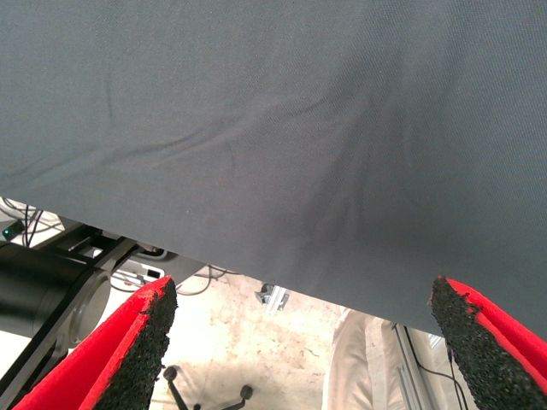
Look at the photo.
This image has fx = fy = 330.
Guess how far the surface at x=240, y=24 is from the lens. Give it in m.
About 0.169 m.
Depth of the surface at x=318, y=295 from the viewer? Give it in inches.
About 9.9 in.
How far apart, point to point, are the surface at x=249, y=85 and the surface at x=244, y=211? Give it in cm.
About 8.0 cm.
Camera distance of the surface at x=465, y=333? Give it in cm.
About 7.9 cm.
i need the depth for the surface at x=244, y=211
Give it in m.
About 0.221 m.
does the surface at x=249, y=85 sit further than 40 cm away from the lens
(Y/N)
N.
